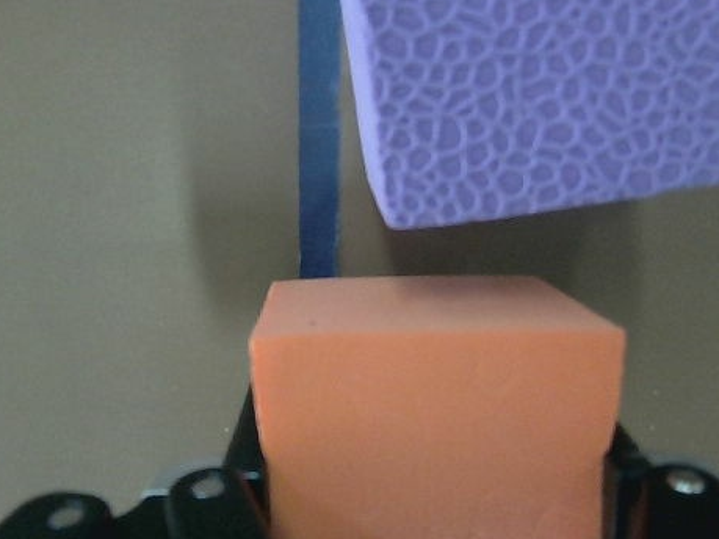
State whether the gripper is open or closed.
Closed around an object
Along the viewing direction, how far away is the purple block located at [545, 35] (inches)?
4.2 in
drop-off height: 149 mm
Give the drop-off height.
The drop-off height is 149 mm.
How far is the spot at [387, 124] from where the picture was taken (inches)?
4.4 in
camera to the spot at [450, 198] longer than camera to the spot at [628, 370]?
no
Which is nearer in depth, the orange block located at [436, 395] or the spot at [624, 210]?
the orange block located at [436, 395]
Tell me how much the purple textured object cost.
I can't tell what the purple object cost from a photo.
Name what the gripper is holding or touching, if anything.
The gripper is holding an orange block.
